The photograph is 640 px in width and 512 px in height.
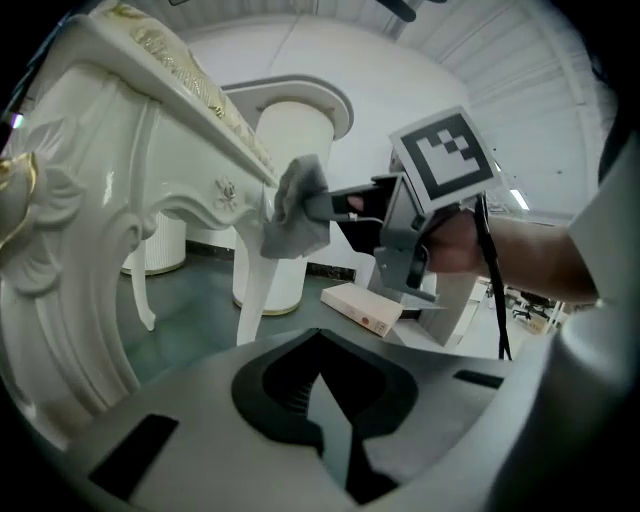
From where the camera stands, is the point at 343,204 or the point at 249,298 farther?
the point at 249,298

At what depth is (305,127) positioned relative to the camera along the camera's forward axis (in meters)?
0.378

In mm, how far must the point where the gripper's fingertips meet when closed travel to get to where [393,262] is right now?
89

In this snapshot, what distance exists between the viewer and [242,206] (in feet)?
0.448

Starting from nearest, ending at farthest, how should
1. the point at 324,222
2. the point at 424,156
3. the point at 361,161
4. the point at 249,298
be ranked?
the point at 424,156 → the point at 324,222 → the point at 249,298 → the point at 361,161

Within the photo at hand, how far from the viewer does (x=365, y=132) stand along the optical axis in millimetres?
850

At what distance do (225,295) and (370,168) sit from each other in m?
1.116

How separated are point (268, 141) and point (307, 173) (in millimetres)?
374

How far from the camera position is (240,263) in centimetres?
48.1

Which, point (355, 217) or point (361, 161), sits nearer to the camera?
point (355, 217)

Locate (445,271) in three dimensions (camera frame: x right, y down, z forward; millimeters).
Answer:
(133, 16, 131)

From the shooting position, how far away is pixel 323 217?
0.164 meters

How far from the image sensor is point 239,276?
49.1 centimetres

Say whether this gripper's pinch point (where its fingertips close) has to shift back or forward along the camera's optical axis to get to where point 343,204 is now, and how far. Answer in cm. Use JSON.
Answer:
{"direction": "forward", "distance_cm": 3.6}

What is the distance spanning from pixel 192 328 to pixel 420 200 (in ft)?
1.899

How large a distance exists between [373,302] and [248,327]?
556 mm

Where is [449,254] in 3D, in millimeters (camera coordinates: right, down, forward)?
(131, -2, 124)

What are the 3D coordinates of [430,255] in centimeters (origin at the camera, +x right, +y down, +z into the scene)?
(11.4, -0.1, 13.4)

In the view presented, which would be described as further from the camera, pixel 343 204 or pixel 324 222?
pixel 324 222

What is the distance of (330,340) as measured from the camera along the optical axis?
0.071 meters

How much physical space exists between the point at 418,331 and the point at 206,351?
4.496ft

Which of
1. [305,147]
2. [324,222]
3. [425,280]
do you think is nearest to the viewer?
[425,280]

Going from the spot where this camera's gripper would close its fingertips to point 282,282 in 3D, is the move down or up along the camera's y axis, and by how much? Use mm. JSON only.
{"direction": "down", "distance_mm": 35}

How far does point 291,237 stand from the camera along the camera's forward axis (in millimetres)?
186

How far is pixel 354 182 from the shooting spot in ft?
3.032

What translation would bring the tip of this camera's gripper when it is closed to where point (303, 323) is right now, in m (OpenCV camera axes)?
(-0.062, 0.187, 0.401)

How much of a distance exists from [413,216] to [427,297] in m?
0.091
